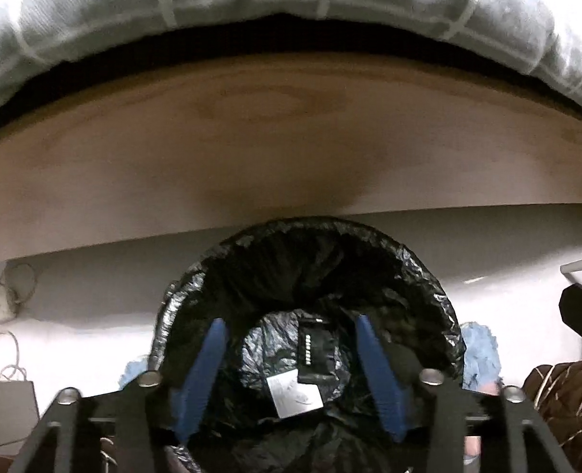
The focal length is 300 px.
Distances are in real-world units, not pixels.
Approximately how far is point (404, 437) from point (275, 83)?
5.54 inches

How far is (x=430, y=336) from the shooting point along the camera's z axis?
0.822 ft

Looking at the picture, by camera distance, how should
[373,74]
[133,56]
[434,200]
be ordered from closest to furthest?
[133,56]
[373,74]
[434,200]

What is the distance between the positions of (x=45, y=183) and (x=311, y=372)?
0.411 m

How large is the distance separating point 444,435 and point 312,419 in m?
0.390

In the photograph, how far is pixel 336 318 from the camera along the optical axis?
41.3 cm

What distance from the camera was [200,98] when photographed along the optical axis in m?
0.122

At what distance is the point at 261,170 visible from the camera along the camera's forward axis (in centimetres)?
18.8

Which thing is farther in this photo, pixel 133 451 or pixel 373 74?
pixel 373 74

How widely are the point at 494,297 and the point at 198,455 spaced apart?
607mm

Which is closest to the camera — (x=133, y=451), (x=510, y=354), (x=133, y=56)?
(x=133, y=451)

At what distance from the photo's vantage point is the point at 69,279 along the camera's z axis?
47.6cm

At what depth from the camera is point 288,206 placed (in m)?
0.241

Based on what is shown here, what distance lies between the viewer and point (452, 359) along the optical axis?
223mm

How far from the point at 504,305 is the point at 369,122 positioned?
585 mm

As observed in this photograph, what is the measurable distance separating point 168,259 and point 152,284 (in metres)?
0.054

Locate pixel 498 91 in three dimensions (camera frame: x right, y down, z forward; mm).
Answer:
(120, -86, 124)

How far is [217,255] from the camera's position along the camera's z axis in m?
0.244

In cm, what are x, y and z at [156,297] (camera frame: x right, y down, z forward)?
(-23.8, 10.5, 47.7)

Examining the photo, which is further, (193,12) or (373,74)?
(373,74)

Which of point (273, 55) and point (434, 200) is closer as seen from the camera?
point (273, 55)

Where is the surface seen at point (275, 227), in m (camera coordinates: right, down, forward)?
(-0.013, -0.008, 0.255)

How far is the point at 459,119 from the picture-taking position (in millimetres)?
151
